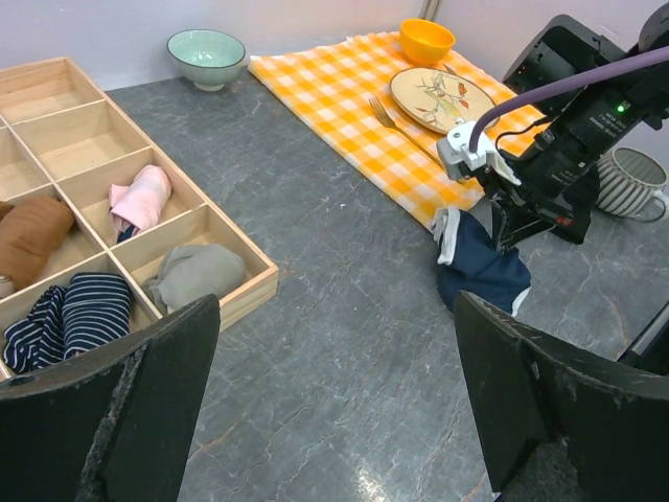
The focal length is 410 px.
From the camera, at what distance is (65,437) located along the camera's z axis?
0.067 metres

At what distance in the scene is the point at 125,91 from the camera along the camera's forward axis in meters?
0.601

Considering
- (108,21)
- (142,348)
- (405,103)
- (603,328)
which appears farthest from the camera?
(405,103)

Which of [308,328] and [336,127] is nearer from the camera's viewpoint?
[308,328]

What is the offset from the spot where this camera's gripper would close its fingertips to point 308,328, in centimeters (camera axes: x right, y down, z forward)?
(-3.1, 6.0, 27.5)

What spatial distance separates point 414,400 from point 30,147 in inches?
20.46

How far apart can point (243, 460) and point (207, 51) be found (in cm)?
59.2

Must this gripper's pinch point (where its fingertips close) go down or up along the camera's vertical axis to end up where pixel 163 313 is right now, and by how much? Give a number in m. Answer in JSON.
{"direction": "down", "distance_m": 0.034}

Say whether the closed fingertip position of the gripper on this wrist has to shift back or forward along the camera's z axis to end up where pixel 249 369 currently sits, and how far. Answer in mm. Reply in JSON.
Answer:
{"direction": "forward", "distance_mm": 237}

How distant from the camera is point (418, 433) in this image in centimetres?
38.1

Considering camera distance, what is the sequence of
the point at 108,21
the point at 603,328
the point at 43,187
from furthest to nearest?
the point at 108,21
the point at 603,328
the point at 43,187

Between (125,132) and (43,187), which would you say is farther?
(125,132)

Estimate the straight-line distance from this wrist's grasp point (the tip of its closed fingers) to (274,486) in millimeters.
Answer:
257

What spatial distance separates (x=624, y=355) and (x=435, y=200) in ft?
0.977

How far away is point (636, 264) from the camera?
0.583m

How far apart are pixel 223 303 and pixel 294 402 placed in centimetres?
11.1

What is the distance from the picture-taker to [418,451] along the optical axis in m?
0.371

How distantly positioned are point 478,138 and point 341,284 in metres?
0.210

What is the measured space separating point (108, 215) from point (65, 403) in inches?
17.72

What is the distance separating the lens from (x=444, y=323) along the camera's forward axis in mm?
460

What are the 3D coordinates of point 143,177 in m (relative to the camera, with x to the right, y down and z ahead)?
(-0.220, -0.085, 0.455)

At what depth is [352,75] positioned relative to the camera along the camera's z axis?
2.429 ft

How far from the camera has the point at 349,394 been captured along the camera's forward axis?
0.390 meters

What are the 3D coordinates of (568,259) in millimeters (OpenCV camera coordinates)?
(315, 9, 561)

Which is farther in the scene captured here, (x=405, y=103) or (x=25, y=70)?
(x=405, y=103)

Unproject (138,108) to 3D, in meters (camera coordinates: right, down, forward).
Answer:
(-0.291, -0.209, 0.585)

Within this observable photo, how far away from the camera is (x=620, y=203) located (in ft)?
1.992
